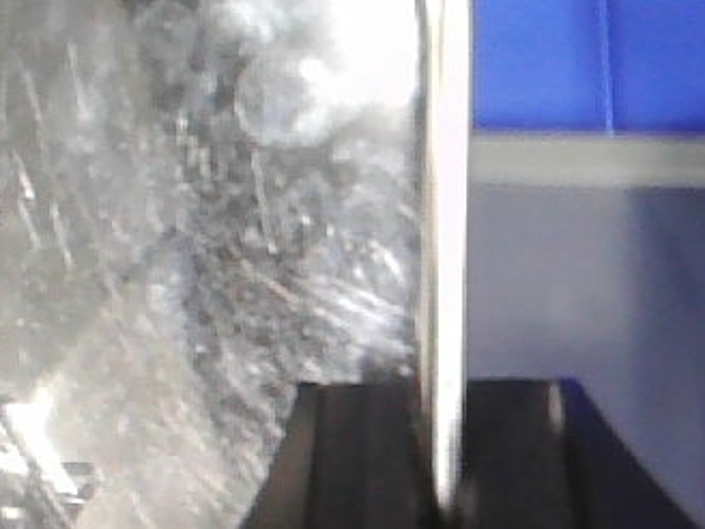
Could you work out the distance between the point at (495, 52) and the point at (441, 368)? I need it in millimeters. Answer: 298 millimeters
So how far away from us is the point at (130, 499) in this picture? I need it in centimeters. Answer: 15.7 centimeters
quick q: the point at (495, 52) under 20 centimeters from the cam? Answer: no
